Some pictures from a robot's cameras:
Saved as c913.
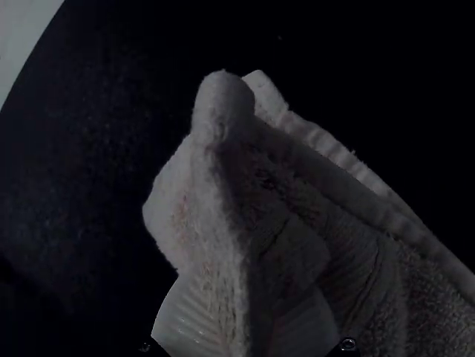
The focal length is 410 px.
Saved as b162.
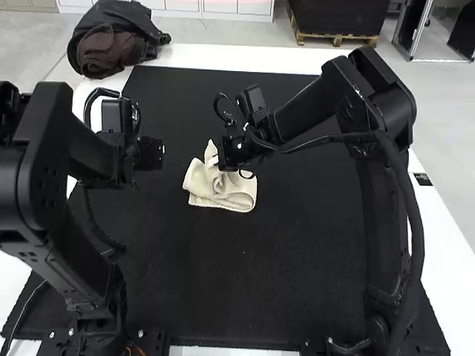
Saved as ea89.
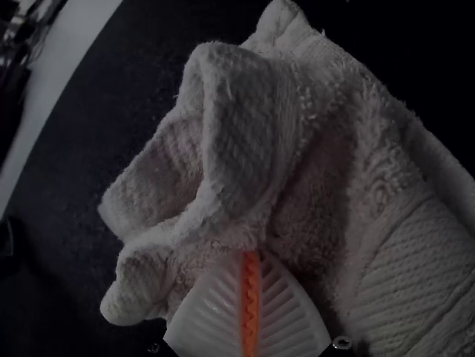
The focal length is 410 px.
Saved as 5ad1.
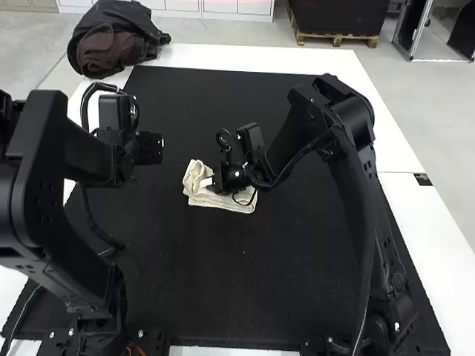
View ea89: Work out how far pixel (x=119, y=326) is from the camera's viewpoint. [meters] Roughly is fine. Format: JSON {"value_m": 0.18}
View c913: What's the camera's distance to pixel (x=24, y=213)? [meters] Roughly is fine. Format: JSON {"value_m": 0.31}
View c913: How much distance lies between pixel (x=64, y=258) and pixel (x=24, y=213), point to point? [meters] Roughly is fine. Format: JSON {"value_m": 0.08}
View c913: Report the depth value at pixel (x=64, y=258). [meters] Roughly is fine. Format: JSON {"value_m": 0.26}
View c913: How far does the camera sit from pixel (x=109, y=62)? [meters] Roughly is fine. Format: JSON {"value_m": 0.29}
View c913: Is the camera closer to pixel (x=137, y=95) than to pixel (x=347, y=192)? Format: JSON {"value": false}
